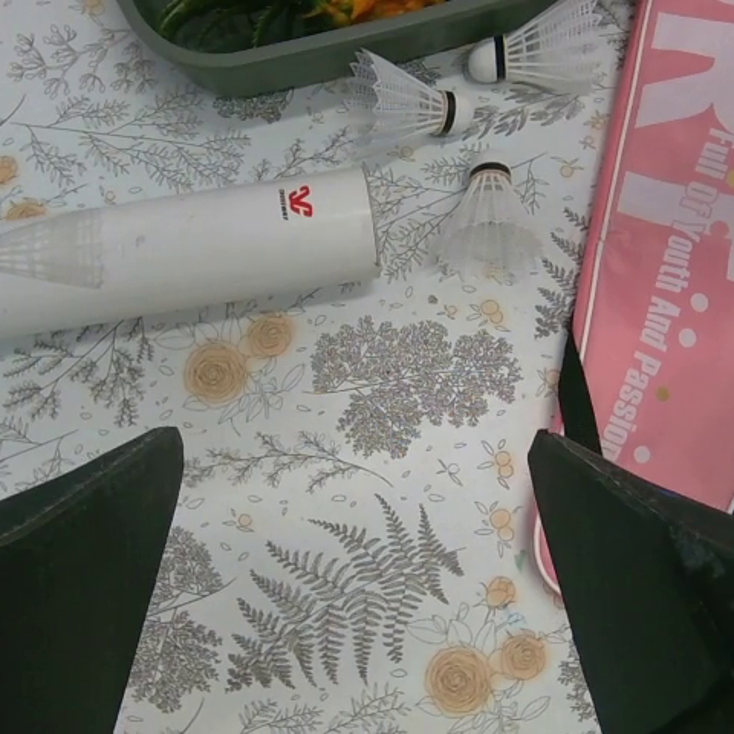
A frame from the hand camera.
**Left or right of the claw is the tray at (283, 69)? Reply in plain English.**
Should be left.

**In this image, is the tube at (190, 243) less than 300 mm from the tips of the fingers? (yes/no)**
yes

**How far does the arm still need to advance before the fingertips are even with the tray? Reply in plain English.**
292 mm ahead.

